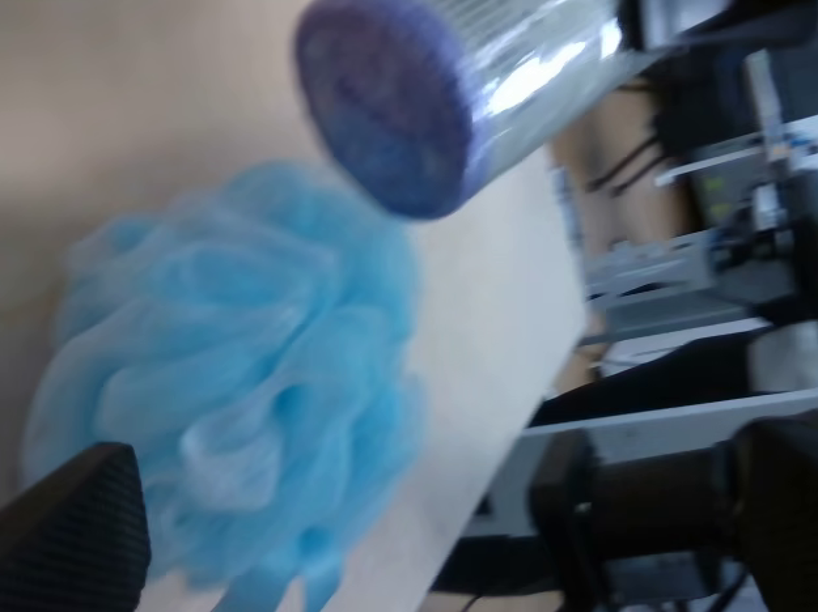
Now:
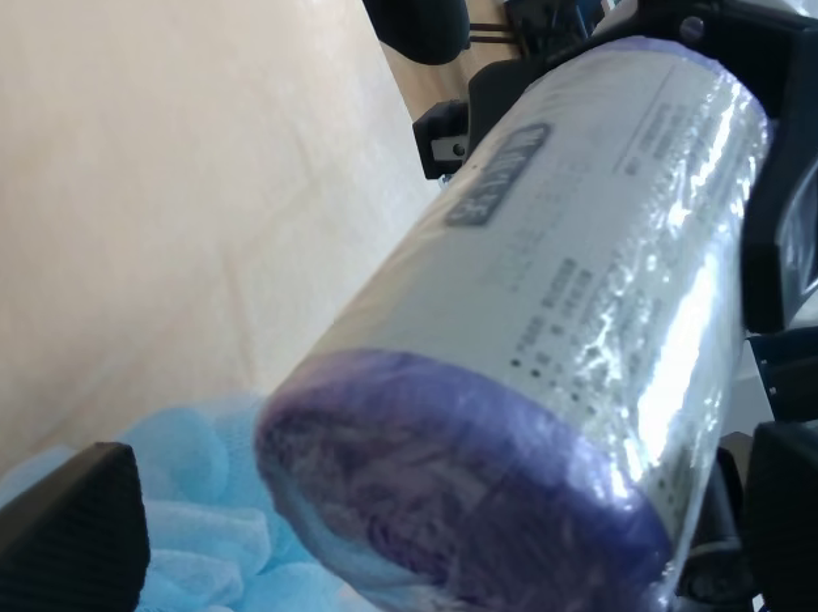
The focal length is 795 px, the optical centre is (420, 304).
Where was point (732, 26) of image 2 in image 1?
out of view
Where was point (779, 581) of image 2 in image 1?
on the gripper
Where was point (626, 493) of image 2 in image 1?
moved
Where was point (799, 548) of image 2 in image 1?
on the gripper
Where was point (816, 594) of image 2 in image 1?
on the gripper
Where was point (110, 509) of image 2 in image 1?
on the gripper
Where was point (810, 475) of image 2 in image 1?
on the gripper
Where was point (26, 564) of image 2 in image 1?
on the gripper
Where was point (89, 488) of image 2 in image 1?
on the gripper
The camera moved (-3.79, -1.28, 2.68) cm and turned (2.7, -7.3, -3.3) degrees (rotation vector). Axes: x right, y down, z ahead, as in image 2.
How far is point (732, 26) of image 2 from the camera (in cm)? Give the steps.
In image 1: out of view, so can't triangulate
Depth by eye: about 17.2 cm
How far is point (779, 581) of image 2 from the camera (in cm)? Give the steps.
In image 1: it moves with the camera, so can't triangulate
Depth by eye: about 10.9 cm
